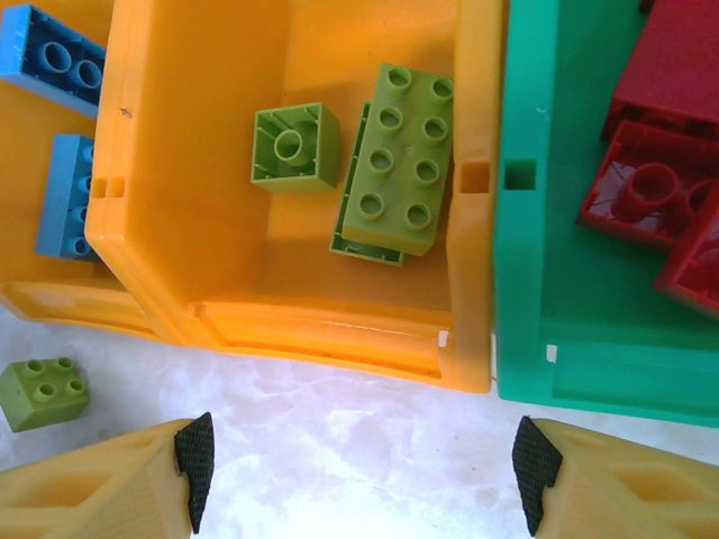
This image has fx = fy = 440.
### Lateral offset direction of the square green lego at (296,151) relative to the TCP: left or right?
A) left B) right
A

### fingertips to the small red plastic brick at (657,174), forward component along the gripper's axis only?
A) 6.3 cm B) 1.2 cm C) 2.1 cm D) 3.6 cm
A

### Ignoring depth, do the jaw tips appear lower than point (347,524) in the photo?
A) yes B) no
B

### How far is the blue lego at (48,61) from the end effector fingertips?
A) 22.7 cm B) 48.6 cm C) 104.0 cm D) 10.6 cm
A

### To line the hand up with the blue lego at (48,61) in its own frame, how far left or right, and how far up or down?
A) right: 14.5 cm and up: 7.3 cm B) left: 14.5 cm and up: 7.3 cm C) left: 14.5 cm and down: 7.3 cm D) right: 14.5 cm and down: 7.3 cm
B

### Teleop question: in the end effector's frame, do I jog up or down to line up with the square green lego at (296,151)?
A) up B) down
A

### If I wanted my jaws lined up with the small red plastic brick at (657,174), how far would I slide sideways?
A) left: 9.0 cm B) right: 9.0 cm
B

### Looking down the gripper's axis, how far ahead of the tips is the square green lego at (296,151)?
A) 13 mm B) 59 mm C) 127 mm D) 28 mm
C

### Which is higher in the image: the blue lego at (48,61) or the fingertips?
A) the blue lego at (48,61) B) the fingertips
A

